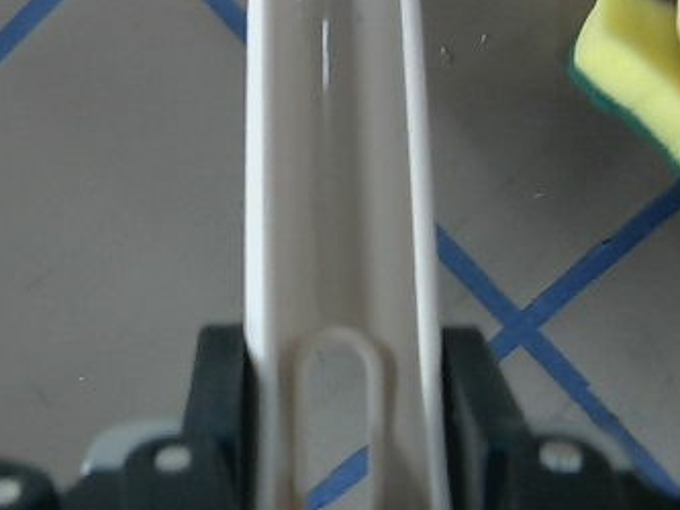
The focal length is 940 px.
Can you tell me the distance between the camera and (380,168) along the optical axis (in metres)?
0.165

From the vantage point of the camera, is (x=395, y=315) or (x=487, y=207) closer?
(x=395, y=315)

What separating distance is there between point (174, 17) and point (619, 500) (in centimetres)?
33.2

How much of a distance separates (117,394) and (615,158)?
23.4 centimetres

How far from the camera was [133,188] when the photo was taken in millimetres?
403

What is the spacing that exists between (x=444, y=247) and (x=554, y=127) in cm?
6.7

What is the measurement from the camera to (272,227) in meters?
0.151

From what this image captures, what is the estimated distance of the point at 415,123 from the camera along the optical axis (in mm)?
157

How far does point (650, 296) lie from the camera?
401 mm

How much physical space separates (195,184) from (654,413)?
21.3cm

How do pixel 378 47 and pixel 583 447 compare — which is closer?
pixel 583 447

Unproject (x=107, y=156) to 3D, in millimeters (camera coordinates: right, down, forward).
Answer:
(-101, -43, 402)

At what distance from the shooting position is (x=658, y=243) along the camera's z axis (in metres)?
0.399

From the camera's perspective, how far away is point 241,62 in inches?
15.60

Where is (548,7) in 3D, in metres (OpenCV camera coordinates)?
(0.086, -0.103, 0.391)

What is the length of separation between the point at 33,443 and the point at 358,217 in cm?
30.0

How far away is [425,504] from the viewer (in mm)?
149

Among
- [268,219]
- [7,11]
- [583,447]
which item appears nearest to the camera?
[583,447]

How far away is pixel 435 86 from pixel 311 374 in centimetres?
14.8

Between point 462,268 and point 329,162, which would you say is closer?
point 329,162

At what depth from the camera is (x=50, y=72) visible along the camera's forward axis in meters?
0.399

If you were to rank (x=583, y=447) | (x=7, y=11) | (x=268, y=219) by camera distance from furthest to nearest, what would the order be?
(x=7, y=11) → (x=268, y=219) → (x=583, y=447)

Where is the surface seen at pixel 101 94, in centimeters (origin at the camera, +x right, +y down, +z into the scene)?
(-10.3, -6.9, 39.9)
